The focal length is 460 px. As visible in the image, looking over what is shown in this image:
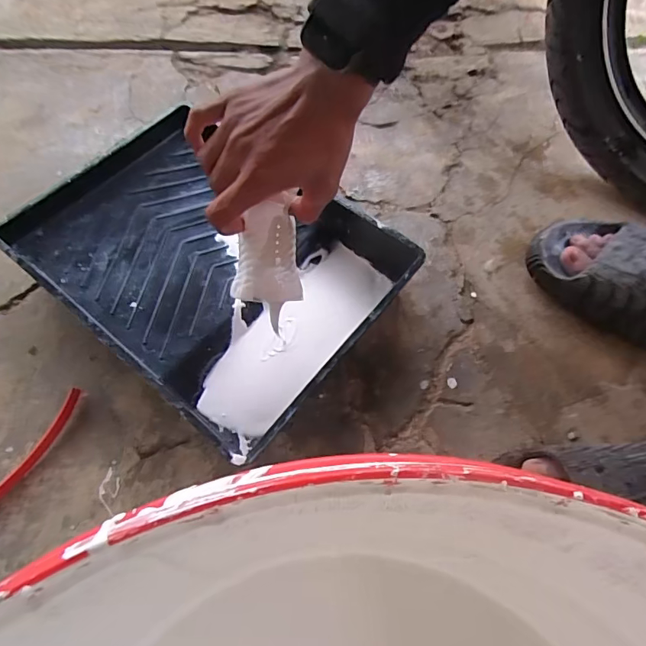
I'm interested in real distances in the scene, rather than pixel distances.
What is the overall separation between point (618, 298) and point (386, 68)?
35.1 cm

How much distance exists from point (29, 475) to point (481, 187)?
23.67 inches

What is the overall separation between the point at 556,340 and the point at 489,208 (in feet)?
0.62

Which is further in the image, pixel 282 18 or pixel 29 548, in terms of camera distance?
pixel 282 18

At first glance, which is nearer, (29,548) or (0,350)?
(29,548)

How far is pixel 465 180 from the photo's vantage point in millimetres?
609

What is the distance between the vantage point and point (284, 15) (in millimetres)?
751

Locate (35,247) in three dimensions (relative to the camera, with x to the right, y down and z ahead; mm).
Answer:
(-306, -81, 488)

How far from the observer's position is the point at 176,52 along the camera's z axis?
2.241 feet

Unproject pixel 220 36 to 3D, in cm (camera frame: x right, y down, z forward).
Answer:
(-16.0, -44.7, 70.5)

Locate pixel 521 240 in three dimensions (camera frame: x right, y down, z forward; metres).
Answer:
(0.244, -0.101, 0.563)

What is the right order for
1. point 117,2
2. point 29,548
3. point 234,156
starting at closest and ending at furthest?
point 234,156
point 29,548
point 117,2

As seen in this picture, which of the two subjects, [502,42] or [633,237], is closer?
[633,237]

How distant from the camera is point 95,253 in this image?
0.49 meters

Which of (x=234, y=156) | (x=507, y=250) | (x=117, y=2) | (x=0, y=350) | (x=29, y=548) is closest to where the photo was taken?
(x=234, y=156)

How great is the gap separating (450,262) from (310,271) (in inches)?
6.71

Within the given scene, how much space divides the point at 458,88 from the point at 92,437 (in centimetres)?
68.2

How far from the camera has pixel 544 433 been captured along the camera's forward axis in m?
0.47

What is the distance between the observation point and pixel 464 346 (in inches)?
19.98

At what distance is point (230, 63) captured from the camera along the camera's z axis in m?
0.69

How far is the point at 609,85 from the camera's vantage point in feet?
1.75

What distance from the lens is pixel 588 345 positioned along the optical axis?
50.5 centimetres

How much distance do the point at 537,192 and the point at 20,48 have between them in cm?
76.7
